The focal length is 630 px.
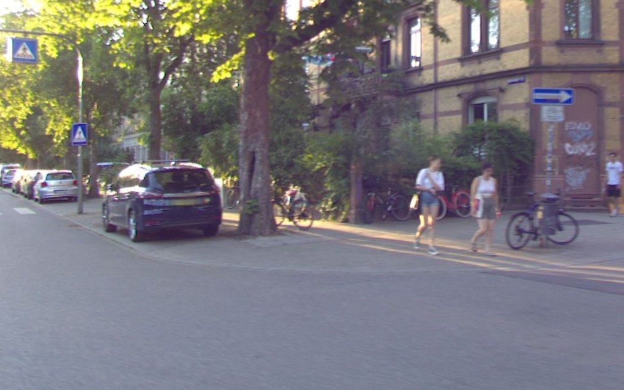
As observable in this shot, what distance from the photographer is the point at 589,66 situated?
61.5 ft

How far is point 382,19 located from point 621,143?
9.08m

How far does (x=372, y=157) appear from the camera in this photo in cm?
1640

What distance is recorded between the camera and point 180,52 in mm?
21214

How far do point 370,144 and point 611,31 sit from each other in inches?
352

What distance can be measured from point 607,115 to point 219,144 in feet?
44.8

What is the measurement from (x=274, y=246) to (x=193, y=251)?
1.55 m

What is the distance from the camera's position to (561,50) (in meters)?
19.0

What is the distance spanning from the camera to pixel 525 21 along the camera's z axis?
19461 millimetres

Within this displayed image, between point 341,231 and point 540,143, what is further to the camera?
point 540,143

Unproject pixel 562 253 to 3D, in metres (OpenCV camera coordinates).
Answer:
(4.50, 1.04, 10.90)

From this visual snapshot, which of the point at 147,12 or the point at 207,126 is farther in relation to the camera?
the point at 207,126

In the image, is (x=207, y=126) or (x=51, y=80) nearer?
(x=207, y=126)

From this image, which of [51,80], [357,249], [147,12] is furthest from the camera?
[51,80]

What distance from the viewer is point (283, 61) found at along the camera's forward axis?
1291 centimetres

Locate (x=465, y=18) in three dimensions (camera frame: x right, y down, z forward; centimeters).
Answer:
(566, -632, 2223)

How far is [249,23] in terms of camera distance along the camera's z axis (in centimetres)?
1277

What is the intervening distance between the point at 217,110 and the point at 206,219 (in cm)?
1320

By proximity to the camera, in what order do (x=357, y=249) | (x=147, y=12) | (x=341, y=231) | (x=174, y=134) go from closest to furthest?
(x=357, y=249)
(x=341, y=231)
(x=147, y=12)
(x=174, y=134)

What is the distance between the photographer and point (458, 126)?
22.5 meters

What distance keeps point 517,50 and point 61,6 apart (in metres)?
14.4

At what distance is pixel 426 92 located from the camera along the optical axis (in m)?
24.4

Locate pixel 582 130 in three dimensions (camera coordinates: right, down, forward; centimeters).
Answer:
(873, -201, 1919)
